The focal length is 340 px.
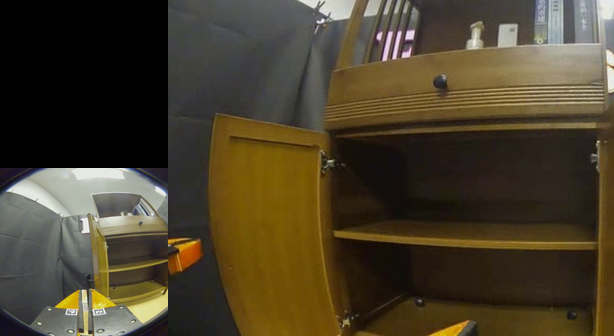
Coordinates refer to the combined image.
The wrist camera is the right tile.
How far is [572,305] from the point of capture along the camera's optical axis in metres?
0.77

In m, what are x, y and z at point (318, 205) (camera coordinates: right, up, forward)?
(-0.163, -0.083, 0.698)

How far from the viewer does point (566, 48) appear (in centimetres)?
47.8

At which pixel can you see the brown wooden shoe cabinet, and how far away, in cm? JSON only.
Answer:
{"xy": [476, 86], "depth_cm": 55.1}

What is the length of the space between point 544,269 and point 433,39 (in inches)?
34.70

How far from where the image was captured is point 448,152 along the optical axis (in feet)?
3.17

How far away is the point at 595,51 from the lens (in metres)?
0.45

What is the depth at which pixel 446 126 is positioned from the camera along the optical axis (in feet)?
1.89

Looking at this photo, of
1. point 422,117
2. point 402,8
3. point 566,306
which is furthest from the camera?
point 402,8

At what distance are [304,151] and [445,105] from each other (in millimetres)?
305

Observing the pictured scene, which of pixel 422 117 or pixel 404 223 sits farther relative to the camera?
pixel 404 223

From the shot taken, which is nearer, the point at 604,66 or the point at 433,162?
the point at 604,66

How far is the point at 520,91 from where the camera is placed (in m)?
0.51

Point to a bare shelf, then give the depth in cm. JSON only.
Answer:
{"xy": [466, 234], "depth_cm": 60.0}

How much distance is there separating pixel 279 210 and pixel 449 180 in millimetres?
533

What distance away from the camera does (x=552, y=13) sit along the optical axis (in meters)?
0.63

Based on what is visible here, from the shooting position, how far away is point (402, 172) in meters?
0.99

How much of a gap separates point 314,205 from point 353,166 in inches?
6.09

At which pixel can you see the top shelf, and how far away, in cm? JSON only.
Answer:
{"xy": [517, 29], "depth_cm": 80.9}

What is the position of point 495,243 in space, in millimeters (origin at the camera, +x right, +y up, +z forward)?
(169, -144, 518)
